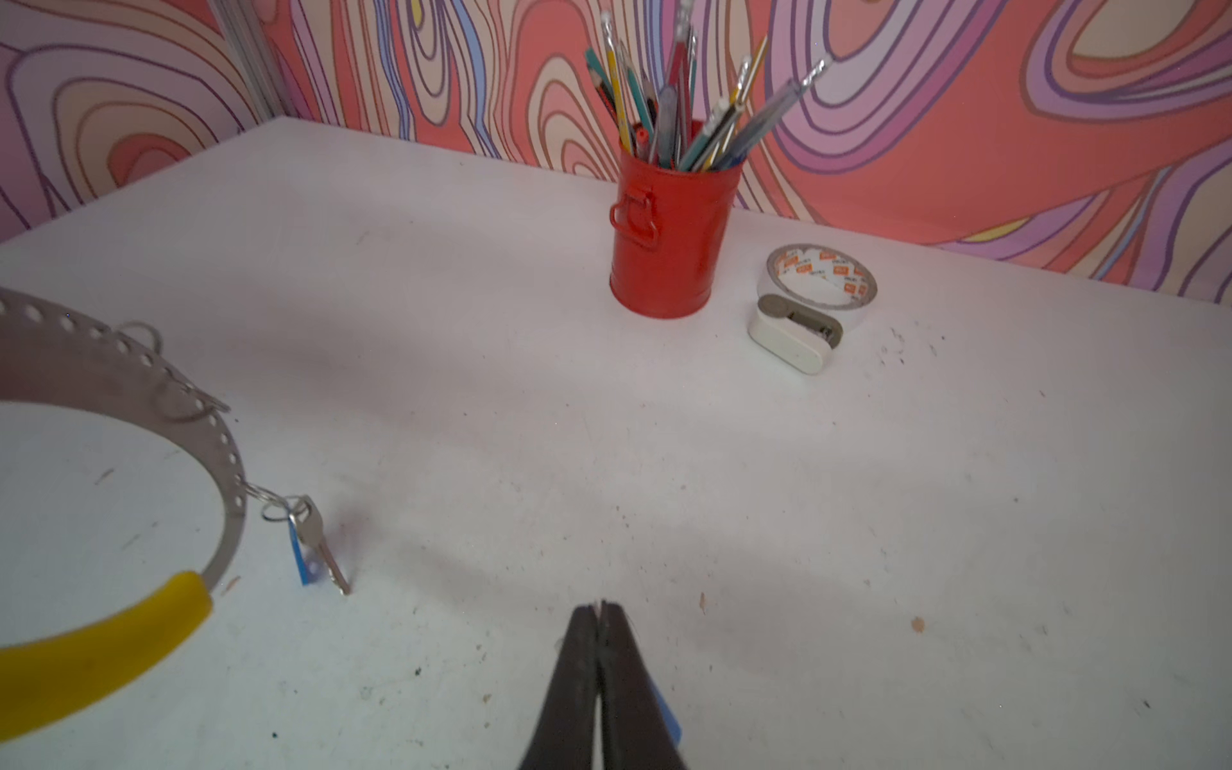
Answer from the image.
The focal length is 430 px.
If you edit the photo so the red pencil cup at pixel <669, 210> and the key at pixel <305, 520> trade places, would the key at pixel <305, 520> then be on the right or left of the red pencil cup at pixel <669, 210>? right
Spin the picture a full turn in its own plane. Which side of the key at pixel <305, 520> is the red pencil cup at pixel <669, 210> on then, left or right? right
